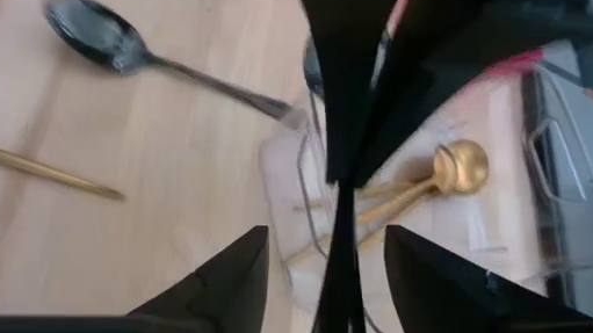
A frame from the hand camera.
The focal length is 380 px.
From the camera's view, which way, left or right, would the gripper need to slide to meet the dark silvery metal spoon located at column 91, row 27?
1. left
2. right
1. left
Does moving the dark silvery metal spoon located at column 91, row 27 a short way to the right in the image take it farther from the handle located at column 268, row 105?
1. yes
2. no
2. no
